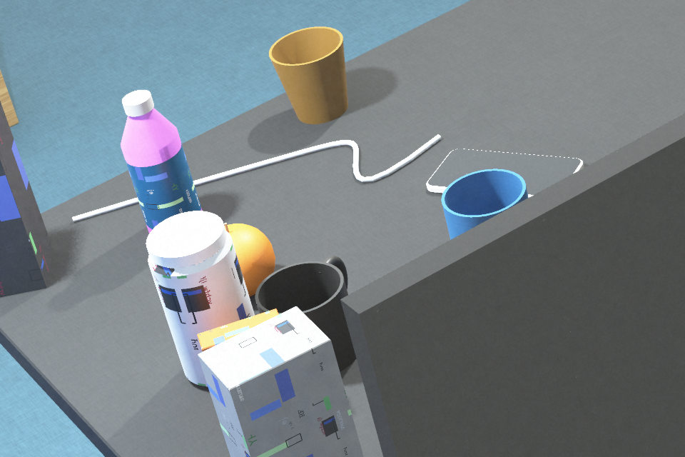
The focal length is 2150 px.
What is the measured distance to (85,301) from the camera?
7.064 ft

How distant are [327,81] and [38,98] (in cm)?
242.2

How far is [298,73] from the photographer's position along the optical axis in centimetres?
230.1

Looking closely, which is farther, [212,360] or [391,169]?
[391,169]

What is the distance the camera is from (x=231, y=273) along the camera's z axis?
1.93m

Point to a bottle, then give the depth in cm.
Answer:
(156, 161), 215.8 cm

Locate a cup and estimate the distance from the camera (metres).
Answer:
(312, 73), 2.300 metres

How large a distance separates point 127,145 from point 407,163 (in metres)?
0.29

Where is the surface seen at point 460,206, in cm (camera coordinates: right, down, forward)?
(11.2, -2.1, 203.6)

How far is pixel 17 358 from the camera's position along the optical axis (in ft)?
6.99

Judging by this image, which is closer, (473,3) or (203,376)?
(203,376)

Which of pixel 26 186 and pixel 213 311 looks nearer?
pixel 213 311

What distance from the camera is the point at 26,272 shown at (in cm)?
217.9

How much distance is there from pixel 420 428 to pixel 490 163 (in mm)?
992

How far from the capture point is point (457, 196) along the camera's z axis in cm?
203.0

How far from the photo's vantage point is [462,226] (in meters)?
1.98

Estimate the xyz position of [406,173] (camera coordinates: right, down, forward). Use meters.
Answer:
(0.066, -0.057, 2.221)

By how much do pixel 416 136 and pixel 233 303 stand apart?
417mm

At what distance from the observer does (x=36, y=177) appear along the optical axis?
14.296 feet
